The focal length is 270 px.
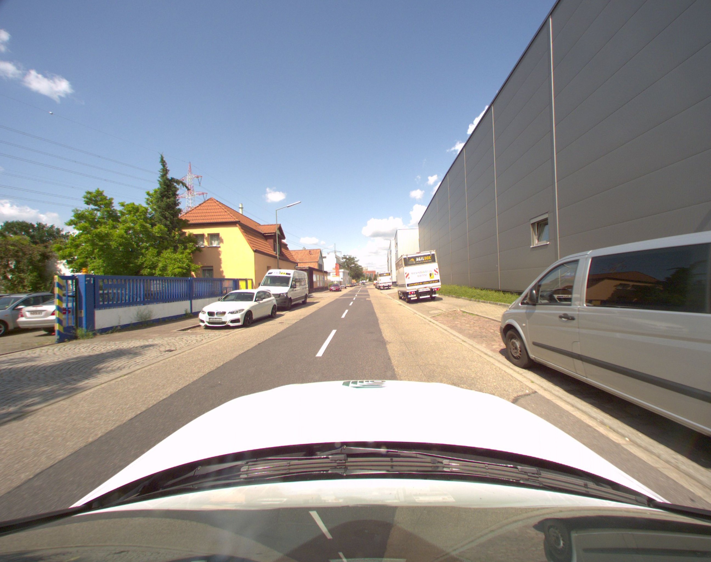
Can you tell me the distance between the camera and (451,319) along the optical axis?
34.3 feet

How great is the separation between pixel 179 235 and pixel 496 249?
20066 mm

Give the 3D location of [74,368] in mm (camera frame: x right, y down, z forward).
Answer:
(-5733, 1770, 5334)

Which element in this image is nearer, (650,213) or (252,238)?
(650,213)

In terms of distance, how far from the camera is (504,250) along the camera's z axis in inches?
554

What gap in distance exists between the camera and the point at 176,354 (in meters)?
6.37

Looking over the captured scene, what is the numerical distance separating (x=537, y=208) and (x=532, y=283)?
8.59 meters

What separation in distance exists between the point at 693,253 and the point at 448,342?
485 cm

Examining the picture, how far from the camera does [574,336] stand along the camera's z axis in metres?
3.25

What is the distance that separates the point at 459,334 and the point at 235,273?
56.3ft

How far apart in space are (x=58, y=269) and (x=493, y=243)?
28216mm

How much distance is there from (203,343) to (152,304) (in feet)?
17.9

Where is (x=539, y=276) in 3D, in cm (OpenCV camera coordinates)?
(271, -5, 402)

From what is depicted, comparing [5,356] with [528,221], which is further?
[528,221]

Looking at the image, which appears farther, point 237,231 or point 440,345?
point 237,231

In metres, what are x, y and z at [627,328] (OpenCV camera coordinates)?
(2.56, 0.47, 2.56)

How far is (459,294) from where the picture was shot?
1842cm

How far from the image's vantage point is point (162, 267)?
593 inches

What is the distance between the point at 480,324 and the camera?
8640 millimetres

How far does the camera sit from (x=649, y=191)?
6.36 m

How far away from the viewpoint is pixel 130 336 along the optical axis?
8364mm

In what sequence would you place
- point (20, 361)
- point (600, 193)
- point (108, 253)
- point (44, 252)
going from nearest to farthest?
point (20, 361) < point (600, 193) < point (108, 253) < point (44, 252)

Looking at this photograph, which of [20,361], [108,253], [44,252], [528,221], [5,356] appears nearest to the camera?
[20,361]
